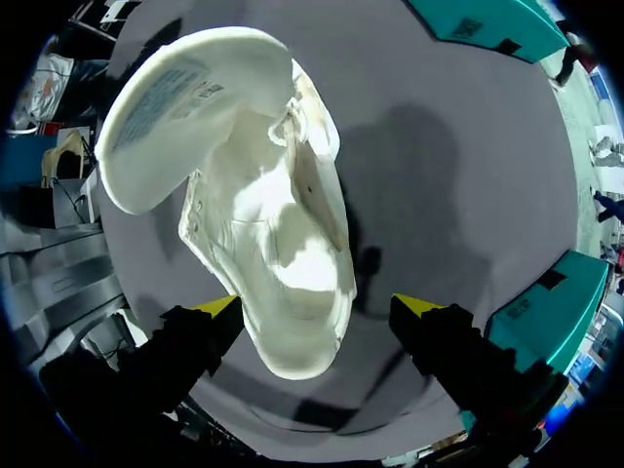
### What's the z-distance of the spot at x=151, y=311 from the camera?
24.6 centimetres

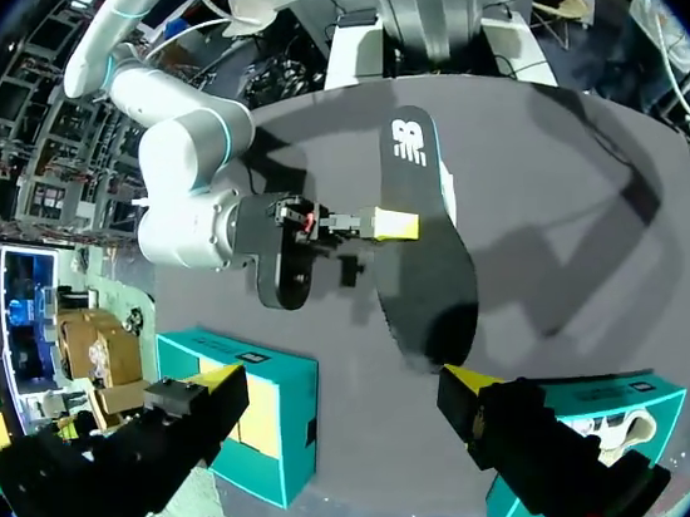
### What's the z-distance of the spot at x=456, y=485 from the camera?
35.5 centimetres

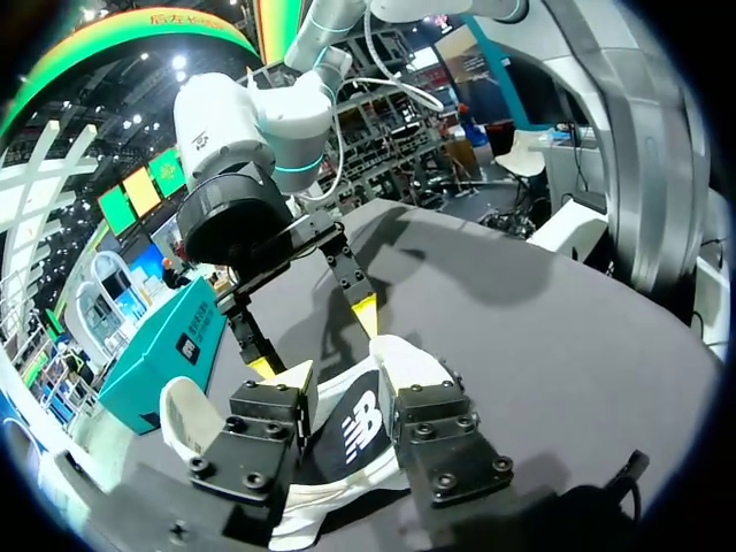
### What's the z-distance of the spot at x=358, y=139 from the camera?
207.8 centimetres

